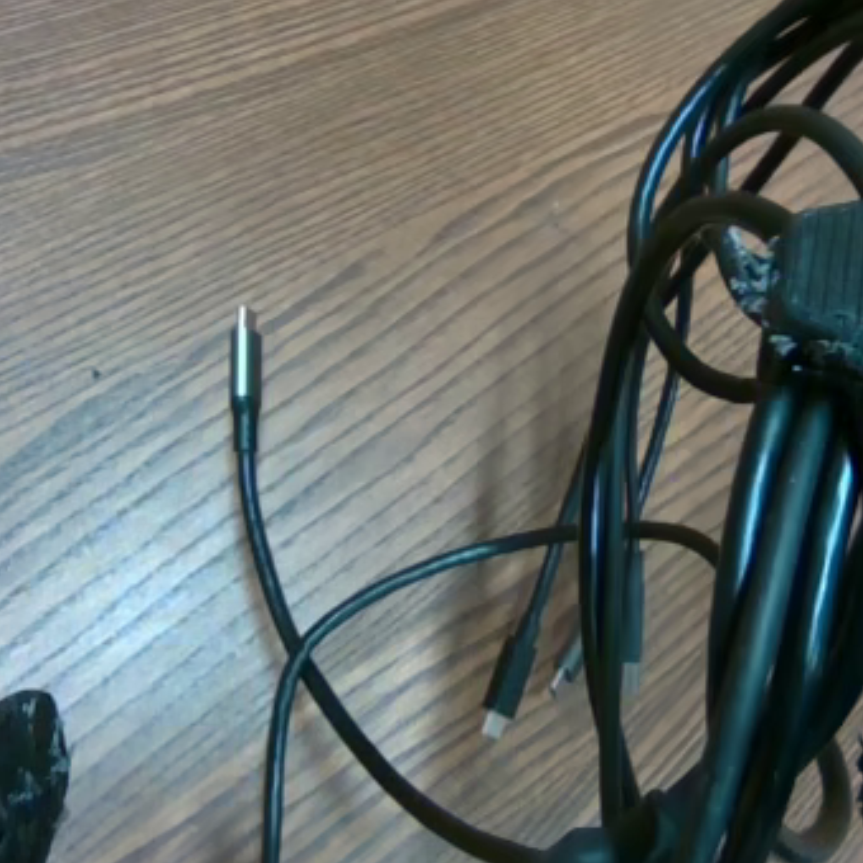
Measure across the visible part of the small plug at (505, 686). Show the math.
Actual size ≈ 3.4 cm
Endpoints: (489, 737), (522, 639)
Size in the image = sqrt((522 - 489)^2 + (737 - 639)^2) = 103 px
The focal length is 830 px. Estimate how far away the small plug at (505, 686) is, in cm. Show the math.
Distance = focal length * actual size / size in the image = 830 * 3.4 / 103 = 27.4 cm
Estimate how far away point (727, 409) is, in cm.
34.0
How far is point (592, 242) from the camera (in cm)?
34.7
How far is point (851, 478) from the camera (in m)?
0.093
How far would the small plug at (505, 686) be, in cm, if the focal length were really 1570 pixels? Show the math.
Distance = focal length * actual size / size in the image = 1570 * 3.4 / 103 = 51.8 cm
